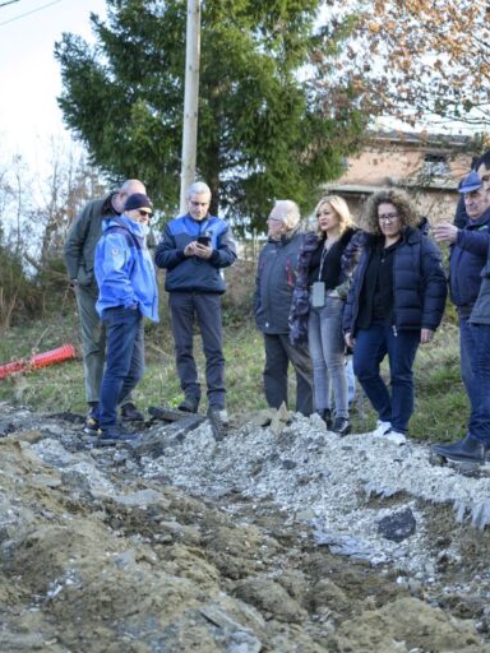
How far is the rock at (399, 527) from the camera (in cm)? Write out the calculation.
Edges: (378, 533), (414, 516)
Real size ≈ 22.5 cm
Size in pixels = √((414 - 378)² + (533 - 516)²) = 40 px
Focal length ≈ 1030 px
Distance = focal length × real size / size in pixels = 1030 × 22.5 / 40 = 579.4 cm
